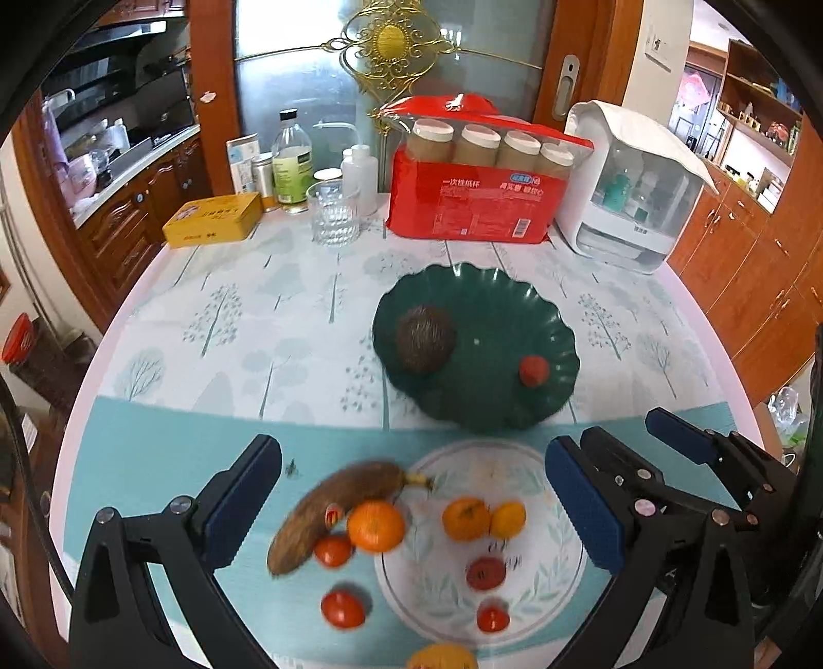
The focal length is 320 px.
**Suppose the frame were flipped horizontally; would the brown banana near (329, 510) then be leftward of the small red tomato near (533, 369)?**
No

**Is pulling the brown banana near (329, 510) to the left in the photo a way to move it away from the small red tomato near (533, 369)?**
Yes

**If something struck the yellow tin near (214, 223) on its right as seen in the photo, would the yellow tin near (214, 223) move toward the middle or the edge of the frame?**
The edge

